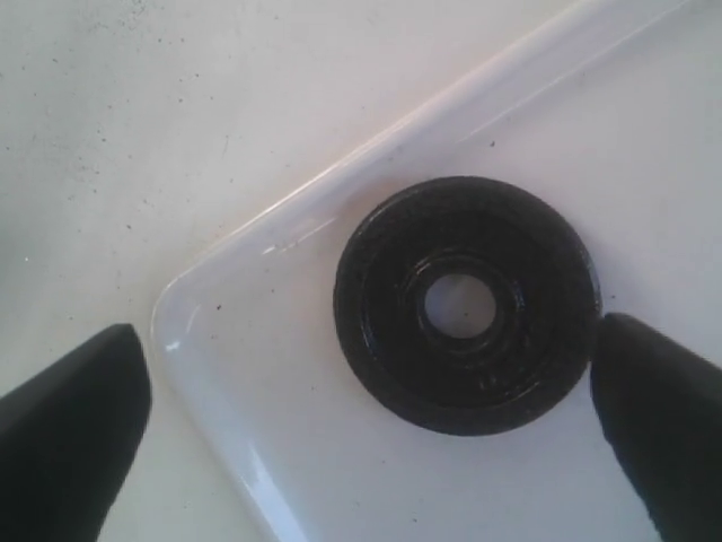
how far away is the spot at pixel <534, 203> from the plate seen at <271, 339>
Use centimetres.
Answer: 11.5 centimetres.
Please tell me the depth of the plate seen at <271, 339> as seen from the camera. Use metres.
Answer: 0.228 metres.
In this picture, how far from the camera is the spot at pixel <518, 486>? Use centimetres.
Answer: 21.1 centimetres.
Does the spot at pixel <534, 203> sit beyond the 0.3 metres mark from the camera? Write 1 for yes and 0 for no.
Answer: 0
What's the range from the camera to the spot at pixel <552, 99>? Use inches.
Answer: 8.0 inches.
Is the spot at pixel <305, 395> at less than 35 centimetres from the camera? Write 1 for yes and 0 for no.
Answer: 1
